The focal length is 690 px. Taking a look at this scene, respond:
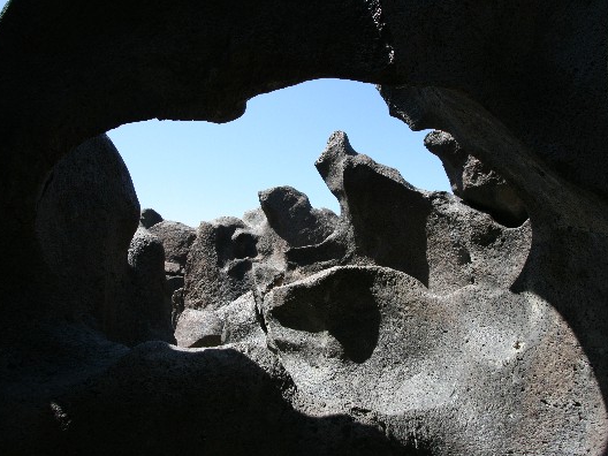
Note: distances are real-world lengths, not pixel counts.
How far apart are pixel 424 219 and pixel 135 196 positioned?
4.76ft

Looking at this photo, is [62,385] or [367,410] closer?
[62,385]

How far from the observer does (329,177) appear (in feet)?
13.7

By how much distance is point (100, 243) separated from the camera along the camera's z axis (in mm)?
2595

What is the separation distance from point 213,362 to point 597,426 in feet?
3.77

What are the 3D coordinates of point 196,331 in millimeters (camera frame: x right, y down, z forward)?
(-657, 629, 4238)

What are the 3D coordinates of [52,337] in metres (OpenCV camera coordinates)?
(-0.74, 0.32, 2.05)

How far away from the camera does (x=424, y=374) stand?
8.25 ft

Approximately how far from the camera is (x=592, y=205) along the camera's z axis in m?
1.89

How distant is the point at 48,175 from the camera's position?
1.98 m

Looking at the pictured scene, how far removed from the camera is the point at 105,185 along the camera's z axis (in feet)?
8.77

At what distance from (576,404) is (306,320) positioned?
43.0 inches

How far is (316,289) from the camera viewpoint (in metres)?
2.77

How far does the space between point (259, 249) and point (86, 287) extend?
3406 millimetres

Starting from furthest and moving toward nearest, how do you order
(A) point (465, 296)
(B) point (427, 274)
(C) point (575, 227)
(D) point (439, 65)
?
(B) point (427, 274) → (A) point (465, 296) → (C) point (575, 227) → (D) point (439, 65)

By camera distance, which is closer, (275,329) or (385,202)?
(275,329)

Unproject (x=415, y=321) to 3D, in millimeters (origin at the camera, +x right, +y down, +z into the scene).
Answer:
(424, 358, 2642)

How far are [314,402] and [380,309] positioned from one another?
0.64 m

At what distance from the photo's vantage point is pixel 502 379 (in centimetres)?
233

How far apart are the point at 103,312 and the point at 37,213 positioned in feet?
1.89

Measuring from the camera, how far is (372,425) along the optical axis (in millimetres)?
2220

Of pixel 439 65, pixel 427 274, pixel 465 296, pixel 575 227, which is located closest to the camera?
pixel 439 65

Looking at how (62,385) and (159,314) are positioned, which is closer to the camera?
(62,385)
